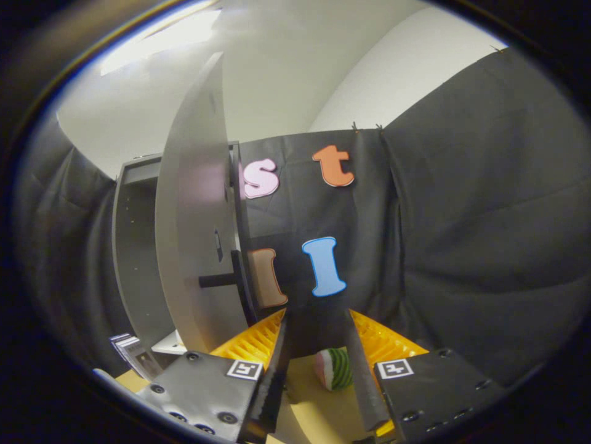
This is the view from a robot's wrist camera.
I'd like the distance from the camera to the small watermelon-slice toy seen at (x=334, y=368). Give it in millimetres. 487 mm
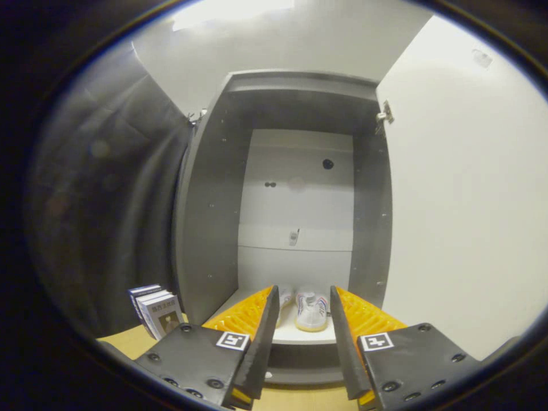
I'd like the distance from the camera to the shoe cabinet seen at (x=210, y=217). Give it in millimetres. 360 mm
